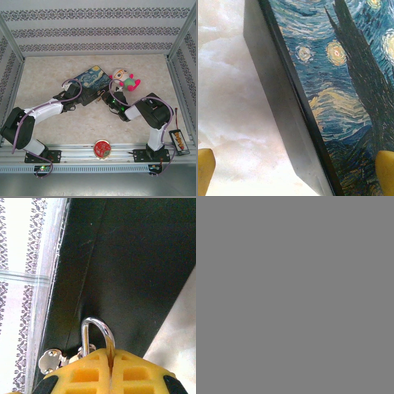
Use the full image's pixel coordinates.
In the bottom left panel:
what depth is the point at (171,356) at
11.0 cm

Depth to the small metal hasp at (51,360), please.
10.9 cm

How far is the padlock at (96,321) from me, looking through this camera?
8.9 cm

